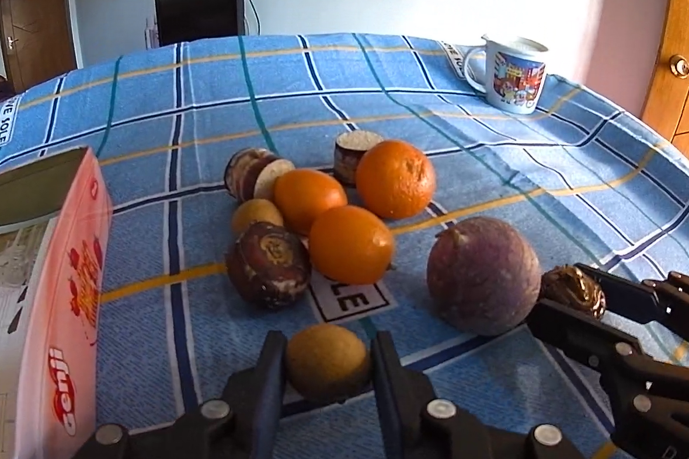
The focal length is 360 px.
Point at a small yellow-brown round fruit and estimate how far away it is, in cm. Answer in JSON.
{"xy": [329, 362], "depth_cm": 10.1}
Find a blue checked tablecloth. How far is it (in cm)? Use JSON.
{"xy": [543, 180], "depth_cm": 25.6}
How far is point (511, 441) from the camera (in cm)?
6.8
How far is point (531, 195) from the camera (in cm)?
23.1
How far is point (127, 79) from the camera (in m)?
0.33
